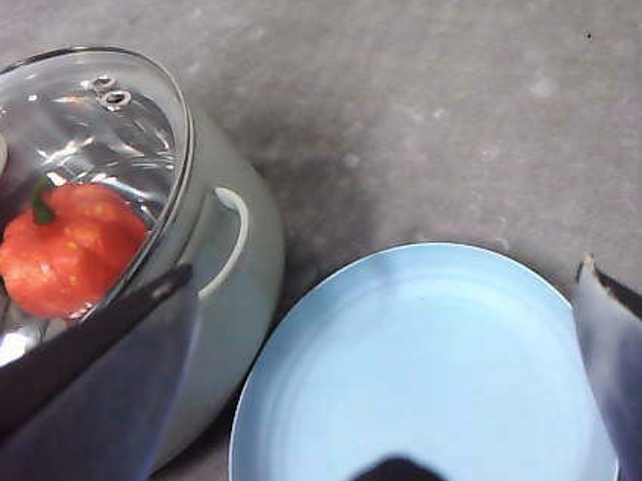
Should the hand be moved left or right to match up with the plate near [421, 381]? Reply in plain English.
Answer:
The side of the gripper that the plate near [421, 381] is on is the right.
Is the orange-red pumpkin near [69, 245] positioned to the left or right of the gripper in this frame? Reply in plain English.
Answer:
Relative to the end effector, the orange-red pumpkin near [69, 245] falls on the left.
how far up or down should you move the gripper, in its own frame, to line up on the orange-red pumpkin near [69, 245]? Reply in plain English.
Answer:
In the end effector's frame, the vertical correction needed to align with the orange-red pumpkin near [69, 245] is 11.9 cm down.
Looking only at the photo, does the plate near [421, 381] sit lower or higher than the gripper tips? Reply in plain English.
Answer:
In the photo, the plate near [421, 381] appears lower than the gripper tips.
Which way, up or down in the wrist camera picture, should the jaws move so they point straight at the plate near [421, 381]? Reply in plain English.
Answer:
In image space, the end effector points at the plate near [421, 381] after moving down.
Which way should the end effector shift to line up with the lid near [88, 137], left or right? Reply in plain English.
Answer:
The lid near [88, 137] is positioned to the gripper's left.
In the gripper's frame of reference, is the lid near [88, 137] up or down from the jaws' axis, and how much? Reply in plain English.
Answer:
For the arm to point straight at the lid near [88, 137], its up/down shift in gripper coordinates is 8.4 cm down.
